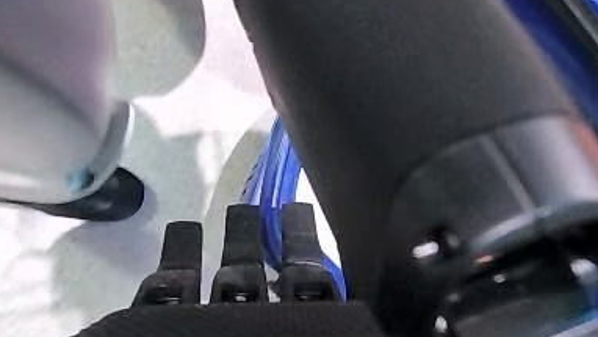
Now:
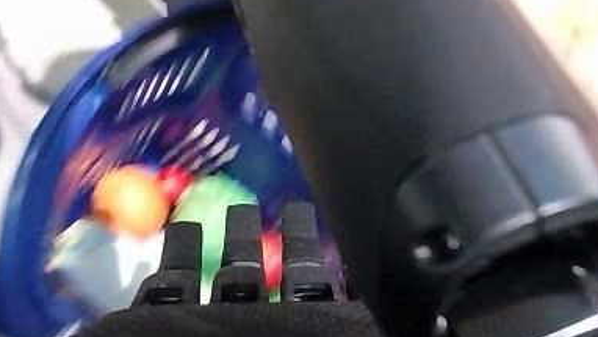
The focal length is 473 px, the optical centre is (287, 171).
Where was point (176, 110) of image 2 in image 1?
hidden
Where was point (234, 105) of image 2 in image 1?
hidden
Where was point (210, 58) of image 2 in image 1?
hidden
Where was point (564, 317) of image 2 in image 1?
on the gripper
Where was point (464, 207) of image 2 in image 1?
on the gripper
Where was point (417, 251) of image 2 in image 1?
on the gripper
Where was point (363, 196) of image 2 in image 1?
on the gripper
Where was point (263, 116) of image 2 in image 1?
hidden
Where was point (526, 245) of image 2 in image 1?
on the gripper
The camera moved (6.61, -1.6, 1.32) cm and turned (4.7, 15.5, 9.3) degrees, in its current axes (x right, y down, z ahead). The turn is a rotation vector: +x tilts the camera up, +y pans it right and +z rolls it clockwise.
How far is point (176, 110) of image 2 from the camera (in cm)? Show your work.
Match in image 1: hidden, so can't triangulate
Estimated depth ~ 44.5 cm
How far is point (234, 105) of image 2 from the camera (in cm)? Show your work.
Match in image 1: hidden, so can't triangulate
Estimated depth ~ 46.2 cm
